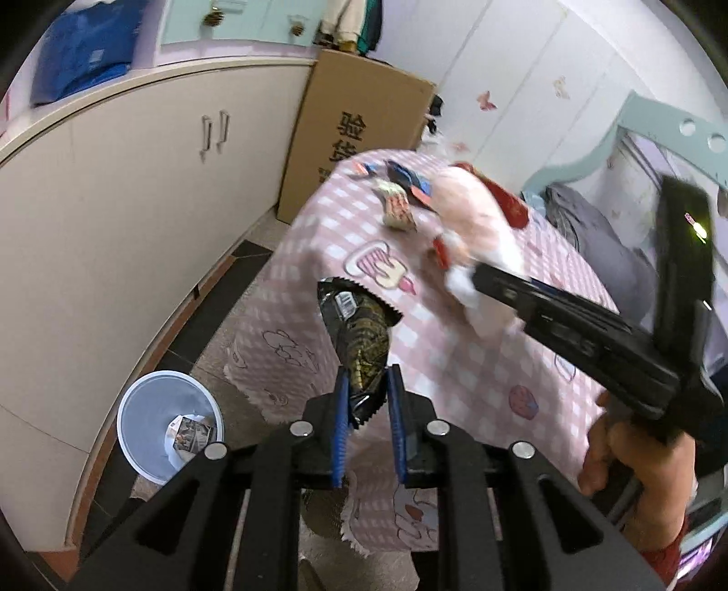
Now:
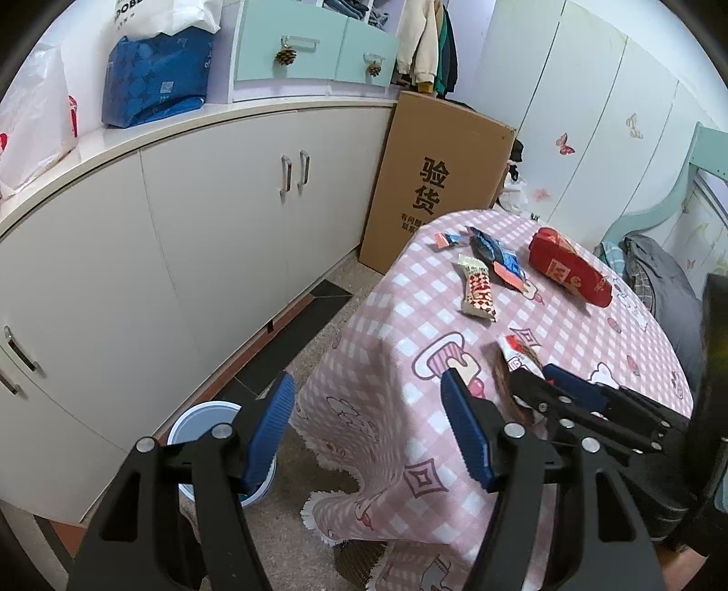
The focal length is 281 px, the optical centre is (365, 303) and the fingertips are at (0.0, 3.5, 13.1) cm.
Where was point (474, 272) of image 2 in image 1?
[393, 193]
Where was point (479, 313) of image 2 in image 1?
[400, 225]
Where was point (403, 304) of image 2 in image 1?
[329, 219]
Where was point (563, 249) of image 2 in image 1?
[479, 178]
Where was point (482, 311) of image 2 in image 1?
[404, 223]
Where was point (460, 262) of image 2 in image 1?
[379, 187]
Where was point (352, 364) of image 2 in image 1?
[285, 285]
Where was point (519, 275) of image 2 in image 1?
[436, 199]
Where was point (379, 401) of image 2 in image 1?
[314, 321]
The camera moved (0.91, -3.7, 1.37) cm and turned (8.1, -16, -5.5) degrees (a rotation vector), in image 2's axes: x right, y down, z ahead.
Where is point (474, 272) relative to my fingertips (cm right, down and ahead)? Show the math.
Match in image 1: (393, 193)
Lens distortion: too large to triangulate
Depth by eye: about 24.5 cm
Right of the camera: about 10.1 cm
Down from the camera: about -2.9 cm
From the fingertips = (right, down, depth) - fingertips = (10.1, -2.9, 24.5) - (0.0, 3.5, 13.1) = (10.1, -6.4, 11.4) cm
If I closed now, would that point be between the fingertips? no
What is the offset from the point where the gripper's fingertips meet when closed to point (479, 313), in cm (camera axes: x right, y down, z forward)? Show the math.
Match in image 1: (400, 225)
Lens distortion: too large to triangulate
Depth by eye: about 21.1 cm
Right of the camera: about 9.0 cm
Down from the camera: about 0.8 cm
From the fingertips = (right, down, depth) - fingertips = (9.0, 0.8, 21.1) - (0.0, 3.5, 13.1) = (9.0, -2.7, 8.0) cm
If I closed now, would that point be between the fingertips? no
